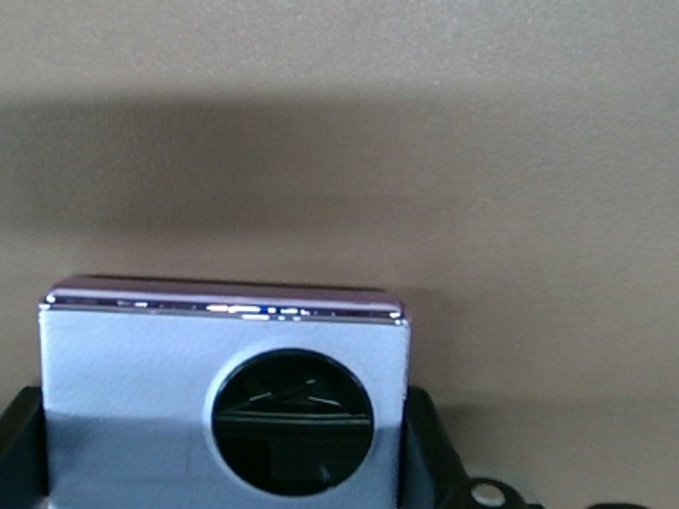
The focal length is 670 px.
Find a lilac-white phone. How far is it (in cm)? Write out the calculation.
Position in the image: (224, 410)
Opposite edges: (47, 421), (401, 421)
Apparent size = 401 − 47 = 354 px
Actual size ≈ 6.9 cm
Depth = focal length × actual size / apparent size = 670 × 6.9 / 354 = 13.1 cm
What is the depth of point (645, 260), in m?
0.137
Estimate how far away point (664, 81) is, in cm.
13.0
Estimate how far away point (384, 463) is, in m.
0.128
